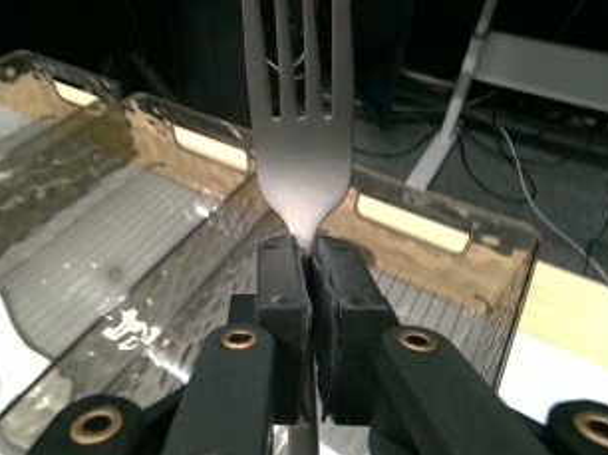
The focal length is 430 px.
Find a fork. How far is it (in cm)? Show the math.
Position in the image: (303, 138)
Opposite edges: (252, 129), (351, 122)
Apparent size = sqrt((351 - 252)**2 + (129 - 122)**2) = 99 px
Physical size ~ 2.4 cm
Depth = focal length * physical size / apparent size = 430 * 2.4 / 99 = 10.4 cm
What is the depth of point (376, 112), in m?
1.571
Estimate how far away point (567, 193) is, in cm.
129.5
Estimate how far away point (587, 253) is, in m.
1.147
